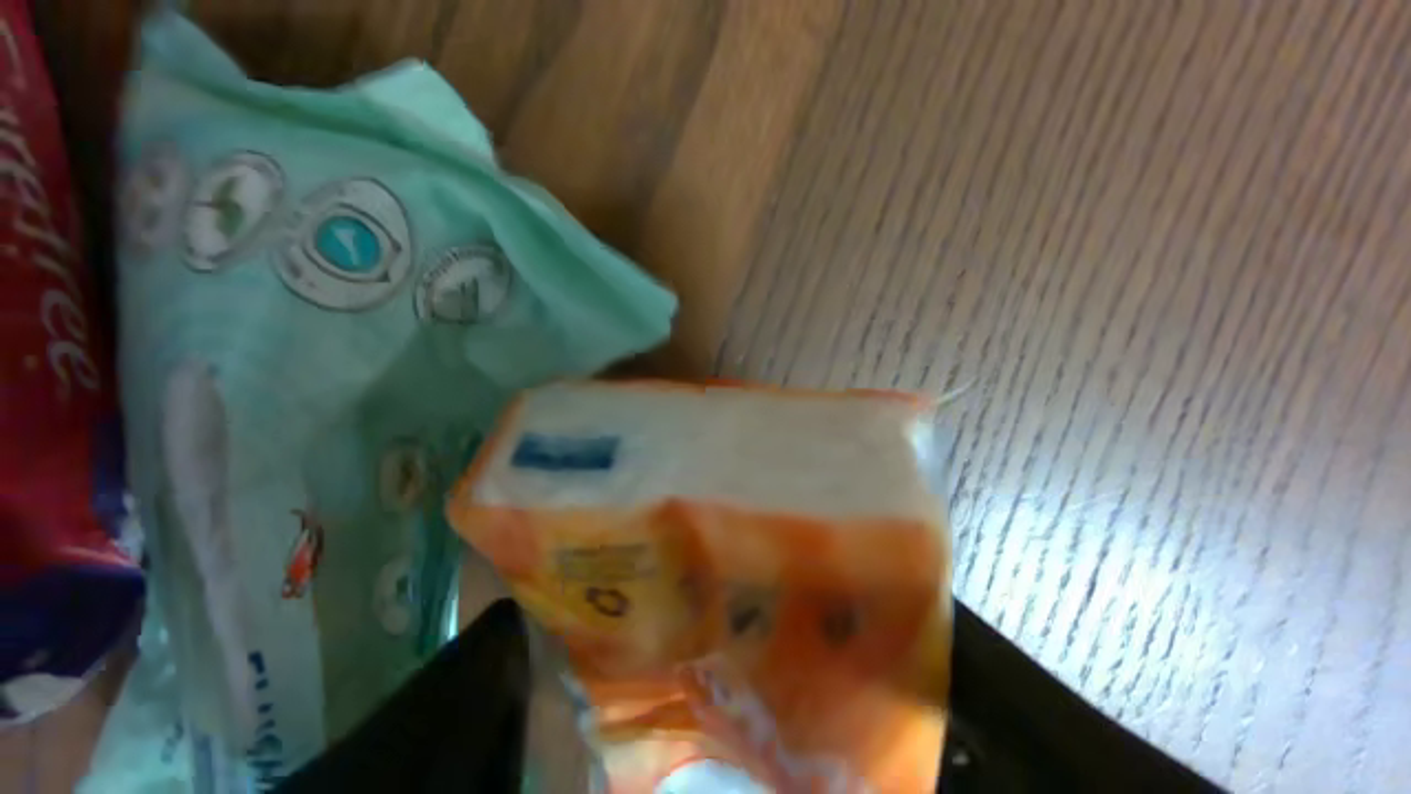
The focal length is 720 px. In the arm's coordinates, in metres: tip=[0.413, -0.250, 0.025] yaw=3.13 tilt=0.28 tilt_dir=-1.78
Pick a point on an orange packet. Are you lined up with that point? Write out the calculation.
Orange packet: pixel (728, 554)
Going straight down, the gripper lands at: (697, 656)
Offset right in the picture ~ 0.003 m
Offset up in the picture ~ 0.021 m
Picture right, in the arm's axes = (cos(yaw), sin(yaw)) = (cos(3.13), sin(3.13)) = (-1.000, 0.012)
Picture up, in the arm's axes = (-sin(yaw), cos(yaw)) = (-0.012, -1.000)
Move = offset right * picture right + offset up * picture up = 0.003 * (-1.000, 0.012) + 0.021 * (-0.012, -1.000) = (-0.003, -0.021) m
New position = tip + move = (0.413, -0.250) + (-0.003, -0.021) = (0.410, -0.271) m
Length of the move = sqrt((-0.003)**2 + (-0.021)**2) = 0.021 m
Lined up (within 0.02 m)? 0.021 >= 0.02, so no
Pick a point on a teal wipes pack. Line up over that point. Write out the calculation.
Teal wipes pack: pixel (334, 331)
Going straight down, the gripper lands at: (697, 656)
Offset right in the picture ~ -0.043 m
Offset up in the picture ~ 0.042 m
Picture right, in the arm's axes = (cos(yaw), sin(yaw)) = (cos(3.13), sin(3.13)) = (-1.000, 0.012)
Picture up, in the arm's axes = (-sin(yaw), cos(yaw)) = (-0.012, -1.000)
Move = offset right * picture right + offset up * picture up = -0.043 * (-1.000, 0.012) + 0.042 * (-0.012, -1.000) = (0.042, -0.043) m
New position = tip + move = (0.413, -0.250) + (0.042, -0.043) = (0.455, -0.293) m
Length of the move = sqrt(0.042**2 + (-0.043)**2) = 0.060 m
Already lined up (within 0.02 m)? 0.060 >= 0.02, so no
